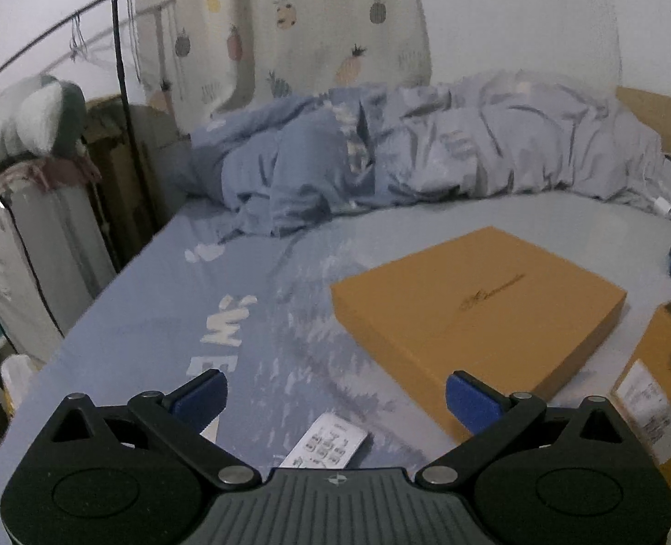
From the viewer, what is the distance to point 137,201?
1.101m

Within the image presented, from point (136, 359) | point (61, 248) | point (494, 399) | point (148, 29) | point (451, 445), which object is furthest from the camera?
point (148, 29)

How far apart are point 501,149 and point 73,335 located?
40.76 inches

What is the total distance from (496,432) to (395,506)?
3.6 centimetres

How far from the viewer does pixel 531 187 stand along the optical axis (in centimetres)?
77.6

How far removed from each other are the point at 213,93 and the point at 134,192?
46.7 centimetres

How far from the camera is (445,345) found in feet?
0.966

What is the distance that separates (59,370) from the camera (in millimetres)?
374

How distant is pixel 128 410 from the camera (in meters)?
0.078

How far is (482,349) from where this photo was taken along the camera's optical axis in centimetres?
28.3

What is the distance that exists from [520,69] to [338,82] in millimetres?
696

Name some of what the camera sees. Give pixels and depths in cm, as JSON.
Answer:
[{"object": "white remote control", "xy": [329, 445], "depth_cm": 26.2}, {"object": "crumpled blue duvet", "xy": [421, 149], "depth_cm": 75.9}, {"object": "flat orange box", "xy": [480, 301], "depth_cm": 34.3}, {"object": "bed", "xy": [154, 310], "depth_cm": 49.0}]

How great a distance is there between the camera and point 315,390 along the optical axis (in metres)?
0.327

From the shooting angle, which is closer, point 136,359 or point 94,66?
point 136,359

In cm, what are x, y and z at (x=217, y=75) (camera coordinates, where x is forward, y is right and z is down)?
(107.6, -44.0, -73.9)

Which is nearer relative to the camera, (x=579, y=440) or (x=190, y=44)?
(x=579, y=440)

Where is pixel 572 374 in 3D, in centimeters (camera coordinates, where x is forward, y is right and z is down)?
(27.8, 24.1, 10.1)

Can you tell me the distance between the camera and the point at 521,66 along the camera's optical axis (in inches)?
41.32
